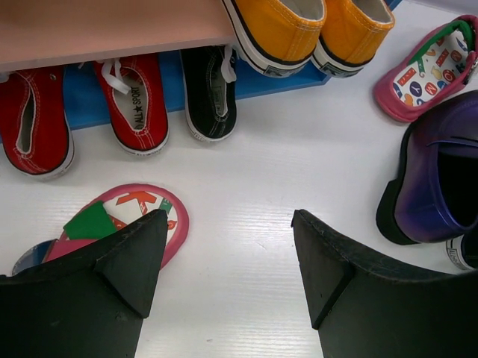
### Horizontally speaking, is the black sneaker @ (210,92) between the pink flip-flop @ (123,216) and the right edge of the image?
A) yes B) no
A

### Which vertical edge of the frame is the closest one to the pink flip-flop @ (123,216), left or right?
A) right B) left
B

